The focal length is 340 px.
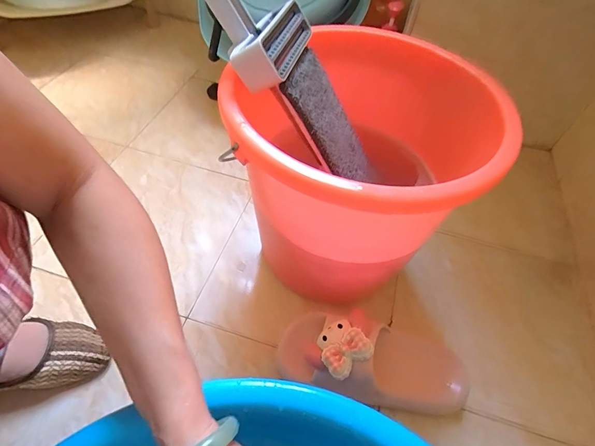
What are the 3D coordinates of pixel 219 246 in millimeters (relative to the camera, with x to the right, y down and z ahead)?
(-138, 41, 598)

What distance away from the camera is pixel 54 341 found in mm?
446

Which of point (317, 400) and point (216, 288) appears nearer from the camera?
point (317, 400)

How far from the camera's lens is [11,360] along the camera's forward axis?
41.2 cm

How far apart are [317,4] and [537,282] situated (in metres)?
0.759

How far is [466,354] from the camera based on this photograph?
1.658ft

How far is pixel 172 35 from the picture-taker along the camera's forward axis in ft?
3.313

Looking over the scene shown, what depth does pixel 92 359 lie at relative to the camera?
448 mm

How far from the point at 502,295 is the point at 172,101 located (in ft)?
2.616

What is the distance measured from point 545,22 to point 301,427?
832mm

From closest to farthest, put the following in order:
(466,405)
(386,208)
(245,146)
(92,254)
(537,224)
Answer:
(92,254) → (386,208) → (245,146) → (466,405) → (537,224)

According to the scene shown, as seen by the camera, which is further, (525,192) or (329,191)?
(525,192)

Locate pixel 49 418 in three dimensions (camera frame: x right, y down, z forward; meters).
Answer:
(-0.310, 0.245, 0.426)

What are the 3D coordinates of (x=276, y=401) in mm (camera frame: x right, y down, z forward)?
(-19, 158, 301)

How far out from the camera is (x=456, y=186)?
11.46 inches

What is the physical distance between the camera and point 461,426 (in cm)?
45.2

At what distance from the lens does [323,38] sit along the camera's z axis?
465 mm

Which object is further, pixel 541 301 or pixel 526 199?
pixel 526 199

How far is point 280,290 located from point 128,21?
950mm

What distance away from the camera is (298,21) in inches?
15.45

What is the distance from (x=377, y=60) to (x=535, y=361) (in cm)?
49.5

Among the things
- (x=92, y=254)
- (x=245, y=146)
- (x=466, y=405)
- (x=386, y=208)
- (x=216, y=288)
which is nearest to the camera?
(x=92, y=254)

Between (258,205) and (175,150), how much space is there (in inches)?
15.55
